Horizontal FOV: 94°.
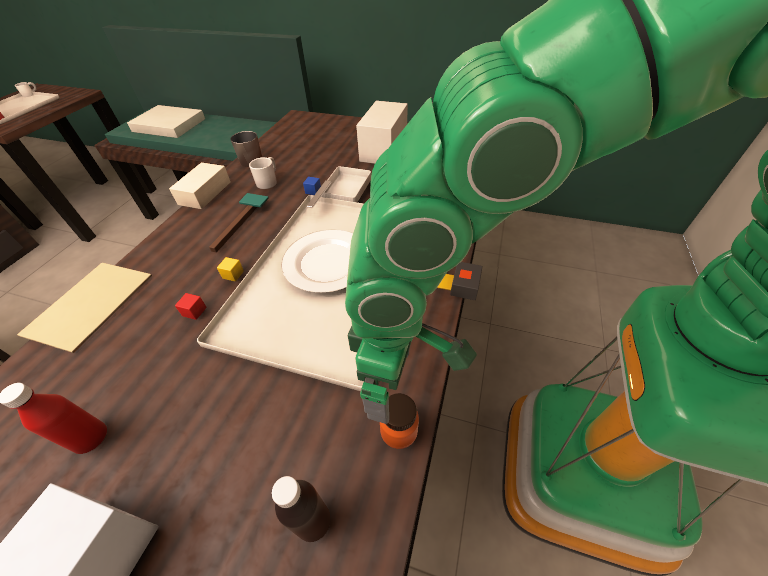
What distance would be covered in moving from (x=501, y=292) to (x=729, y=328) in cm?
129.9

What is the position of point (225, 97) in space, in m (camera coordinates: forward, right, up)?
(1.974, -0.869, 1.044)

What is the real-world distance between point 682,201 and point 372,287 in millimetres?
2391

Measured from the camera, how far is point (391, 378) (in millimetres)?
398

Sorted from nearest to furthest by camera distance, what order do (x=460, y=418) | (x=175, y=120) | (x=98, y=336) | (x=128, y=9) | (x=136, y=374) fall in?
(x=136, y=374), (x=98, y=336), (x=460, y=418), (x=175, y=120), (x=128, y=9)

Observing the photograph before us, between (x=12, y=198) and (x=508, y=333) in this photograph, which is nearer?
(x=508, y=333)

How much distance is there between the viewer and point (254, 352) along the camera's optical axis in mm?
757

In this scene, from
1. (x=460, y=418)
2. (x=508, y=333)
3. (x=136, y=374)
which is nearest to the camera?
(x=136, y=374)

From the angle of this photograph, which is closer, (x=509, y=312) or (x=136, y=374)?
(x=136, y=374)

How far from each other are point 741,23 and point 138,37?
2.530 m

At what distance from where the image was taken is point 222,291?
0.880 meters

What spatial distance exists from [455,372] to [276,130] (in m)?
1.253

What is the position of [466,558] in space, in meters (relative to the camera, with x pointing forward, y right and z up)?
(1.118, 0.256, -0.839)

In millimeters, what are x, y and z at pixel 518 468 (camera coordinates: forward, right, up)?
(1115, 416, -559)

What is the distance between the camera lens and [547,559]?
111.1 centimetres

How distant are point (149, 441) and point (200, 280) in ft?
1.304

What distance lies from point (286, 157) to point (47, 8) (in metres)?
2.370

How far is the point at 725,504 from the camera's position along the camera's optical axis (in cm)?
119.5

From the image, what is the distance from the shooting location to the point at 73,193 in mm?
2572

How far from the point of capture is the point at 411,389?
27.37 inches

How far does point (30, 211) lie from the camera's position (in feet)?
7.379

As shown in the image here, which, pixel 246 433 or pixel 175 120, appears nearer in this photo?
pixel 246 433

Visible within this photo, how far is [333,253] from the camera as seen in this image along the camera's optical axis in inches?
37.32
